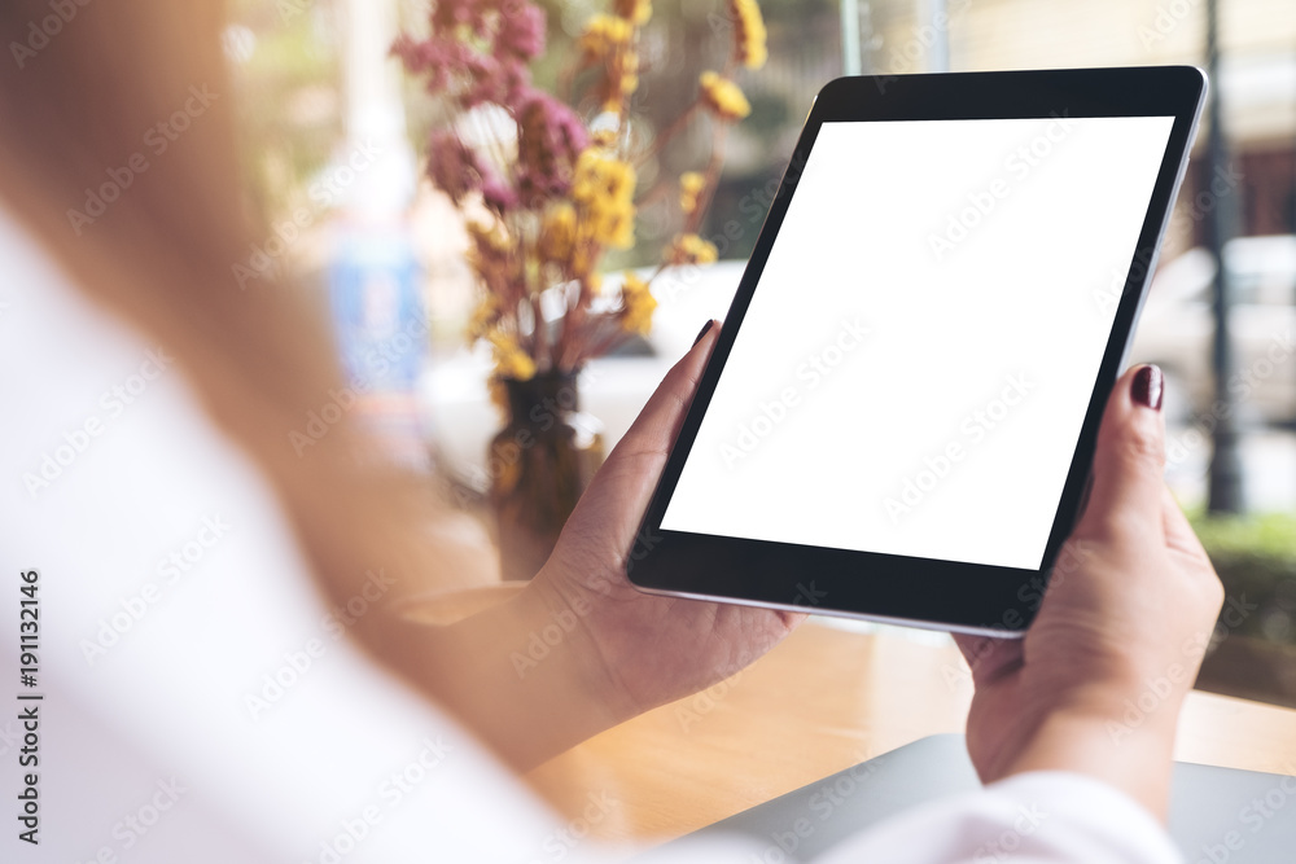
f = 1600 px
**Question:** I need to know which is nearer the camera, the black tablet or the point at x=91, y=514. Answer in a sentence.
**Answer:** The point at x=91, y=514 is nearer.

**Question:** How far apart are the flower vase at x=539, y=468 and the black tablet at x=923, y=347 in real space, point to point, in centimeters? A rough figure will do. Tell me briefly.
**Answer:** About 30 cm, straight-line.

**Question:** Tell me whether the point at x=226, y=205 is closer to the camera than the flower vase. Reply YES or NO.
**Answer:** YES

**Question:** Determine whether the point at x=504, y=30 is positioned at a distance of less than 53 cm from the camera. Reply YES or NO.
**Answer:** NO

